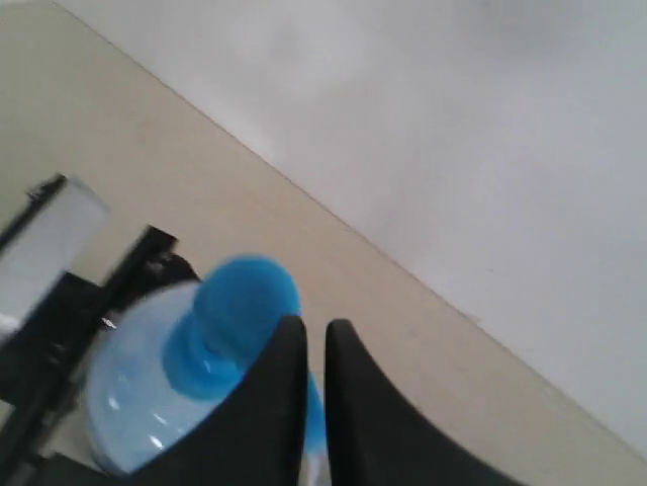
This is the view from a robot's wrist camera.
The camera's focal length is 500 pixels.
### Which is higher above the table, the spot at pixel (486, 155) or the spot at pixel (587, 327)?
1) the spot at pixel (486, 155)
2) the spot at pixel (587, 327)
1

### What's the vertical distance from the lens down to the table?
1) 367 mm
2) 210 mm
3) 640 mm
1

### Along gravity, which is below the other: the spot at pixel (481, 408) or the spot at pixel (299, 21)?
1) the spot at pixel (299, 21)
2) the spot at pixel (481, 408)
2

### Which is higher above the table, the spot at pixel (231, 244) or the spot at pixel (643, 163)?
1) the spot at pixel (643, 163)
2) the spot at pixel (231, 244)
1

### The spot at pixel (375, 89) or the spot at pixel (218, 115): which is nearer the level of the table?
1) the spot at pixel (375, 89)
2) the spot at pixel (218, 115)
2

